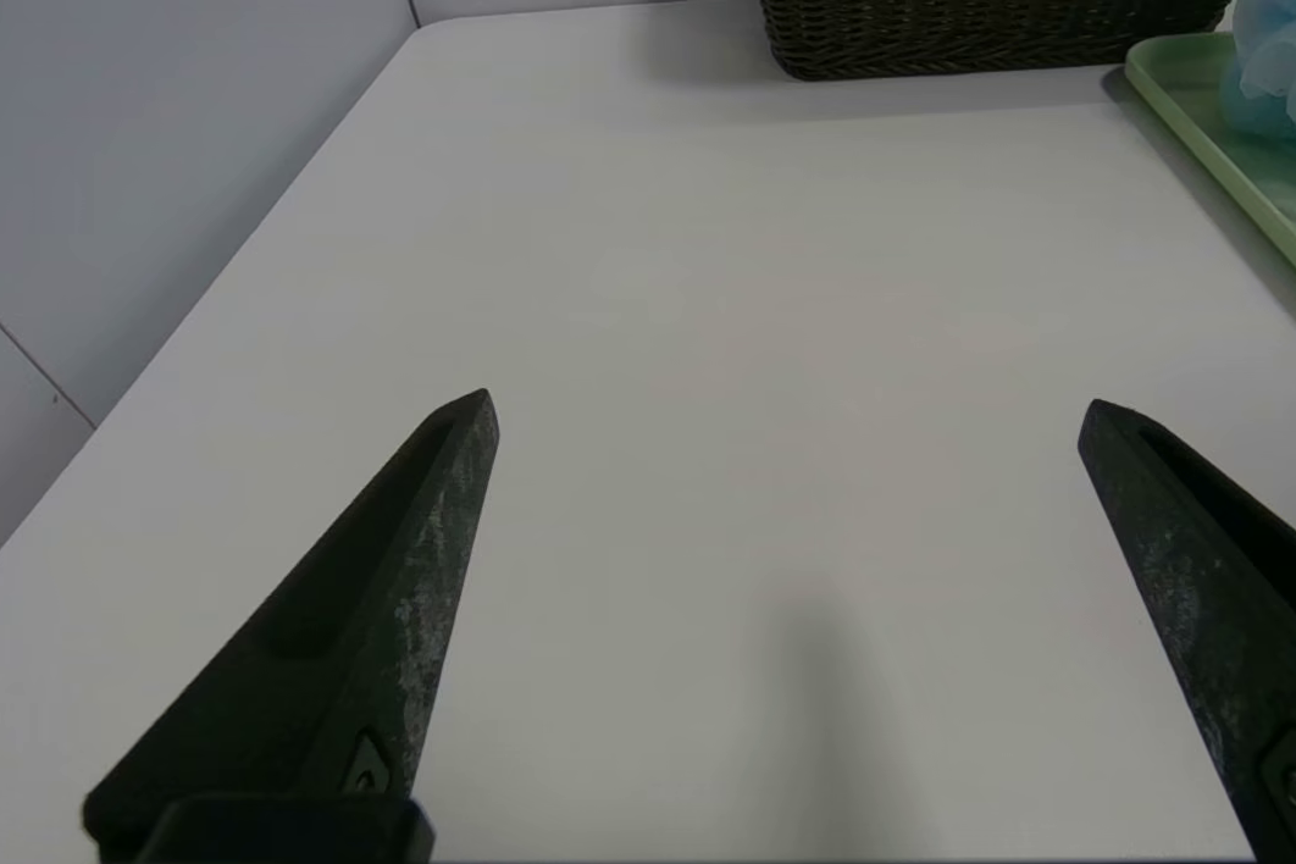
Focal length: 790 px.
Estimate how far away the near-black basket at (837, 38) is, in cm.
41.7
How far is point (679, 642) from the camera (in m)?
0.195
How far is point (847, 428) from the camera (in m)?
0.243
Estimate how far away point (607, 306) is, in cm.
29.6
